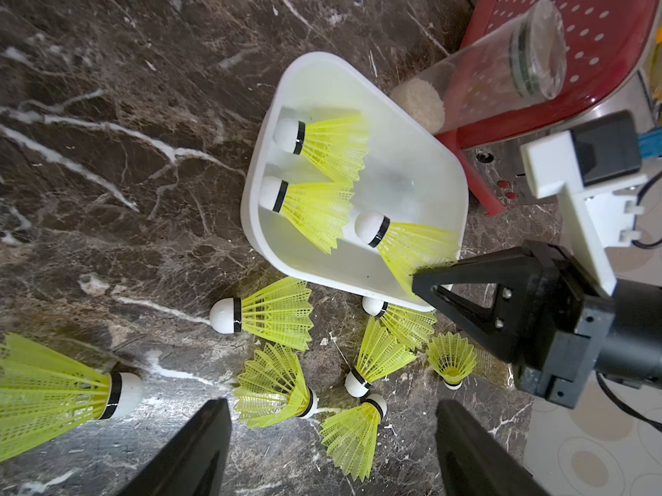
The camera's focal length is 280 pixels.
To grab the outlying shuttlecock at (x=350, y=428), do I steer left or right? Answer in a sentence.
The side of the gripper that the outlying shuttlecock at (x=350, y=428) is on is the right.
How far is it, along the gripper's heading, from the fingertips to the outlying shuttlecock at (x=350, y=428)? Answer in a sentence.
The approach-axis offset between the TCP and the outlying shuttlecock at (x=350, y=428) is 0.125 metres.
